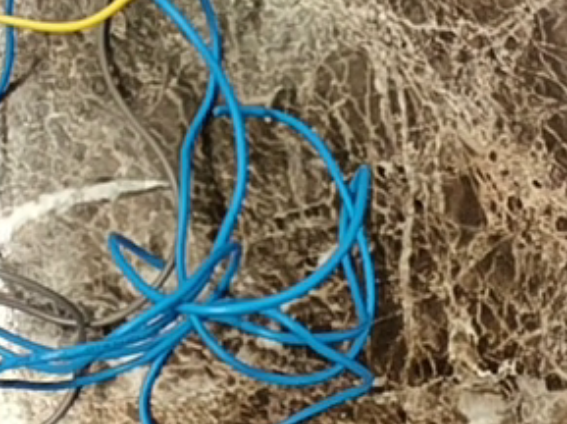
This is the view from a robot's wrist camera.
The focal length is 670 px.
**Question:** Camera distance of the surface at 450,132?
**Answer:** Approximately 15.1 cm

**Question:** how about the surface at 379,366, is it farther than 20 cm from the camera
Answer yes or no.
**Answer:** No

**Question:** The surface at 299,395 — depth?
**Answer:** Approximately 14.4 cm

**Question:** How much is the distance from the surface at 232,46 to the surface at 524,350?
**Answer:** Approximately 9.7 cm

